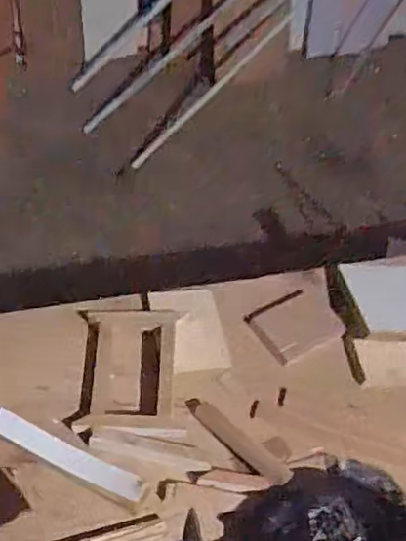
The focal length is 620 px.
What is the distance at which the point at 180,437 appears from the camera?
0.73 metres

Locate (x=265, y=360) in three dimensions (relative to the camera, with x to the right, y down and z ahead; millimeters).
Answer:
(81, 124, 846)

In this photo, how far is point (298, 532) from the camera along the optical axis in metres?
0.69

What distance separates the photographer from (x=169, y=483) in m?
0.70

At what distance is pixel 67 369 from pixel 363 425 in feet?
1.25

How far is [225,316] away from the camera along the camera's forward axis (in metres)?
0.86

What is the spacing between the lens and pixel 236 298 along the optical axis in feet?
2.93

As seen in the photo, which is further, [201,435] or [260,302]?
[260,302]

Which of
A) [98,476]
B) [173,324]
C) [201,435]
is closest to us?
[98,476]

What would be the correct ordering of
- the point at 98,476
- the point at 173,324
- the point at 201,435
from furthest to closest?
the point at 173,324 → the point at 201,435 → the point at 98,476

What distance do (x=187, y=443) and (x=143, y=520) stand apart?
0.352ft

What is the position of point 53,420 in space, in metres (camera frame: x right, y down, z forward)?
(-0.185, 0.186, 0.737)

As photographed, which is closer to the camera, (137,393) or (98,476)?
(98,476)

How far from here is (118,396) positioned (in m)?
0.77

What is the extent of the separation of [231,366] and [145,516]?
0.774 feet

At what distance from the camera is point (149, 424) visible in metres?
0.74

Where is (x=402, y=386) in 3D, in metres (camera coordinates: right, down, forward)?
(0.256, 0.158, 0.849)

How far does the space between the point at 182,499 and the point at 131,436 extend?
0.317ft

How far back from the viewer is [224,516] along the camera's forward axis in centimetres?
69.7

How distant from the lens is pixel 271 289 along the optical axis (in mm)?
911

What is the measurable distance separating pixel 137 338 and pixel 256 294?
19.0cm

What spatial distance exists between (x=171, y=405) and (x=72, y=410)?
0.13 metres

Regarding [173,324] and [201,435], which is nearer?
[201,435]
